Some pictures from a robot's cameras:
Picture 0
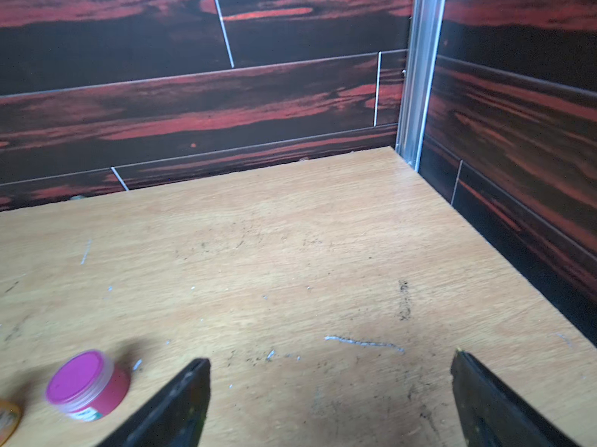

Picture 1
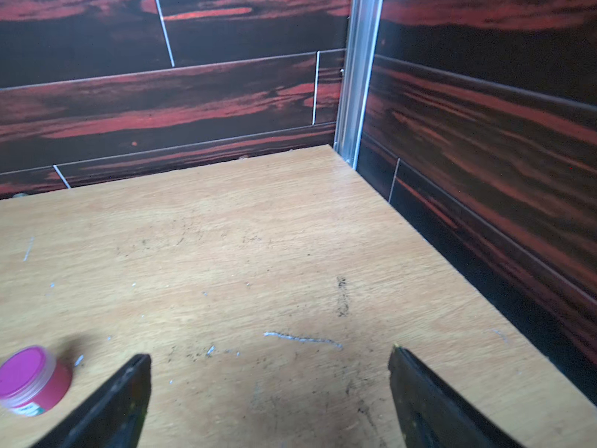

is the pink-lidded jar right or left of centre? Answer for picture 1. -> left
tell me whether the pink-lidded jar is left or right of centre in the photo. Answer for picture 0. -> left
